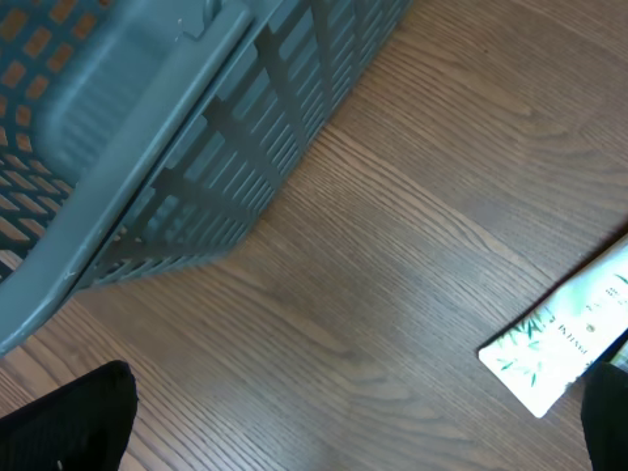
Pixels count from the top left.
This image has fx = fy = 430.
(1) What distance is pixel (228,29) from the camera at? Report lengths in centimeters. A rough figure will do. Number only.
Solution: 14
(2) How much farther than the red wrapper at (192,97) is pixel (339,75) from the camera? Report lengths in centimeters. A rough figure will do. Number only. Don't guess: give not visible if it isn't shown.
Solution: not visible
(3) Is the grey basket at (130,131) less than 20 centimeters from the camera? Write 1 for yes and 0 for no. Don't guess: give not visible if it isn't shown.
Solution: 1
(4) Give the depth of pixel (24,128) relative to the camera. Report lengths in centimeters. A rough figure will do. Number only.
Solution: 41
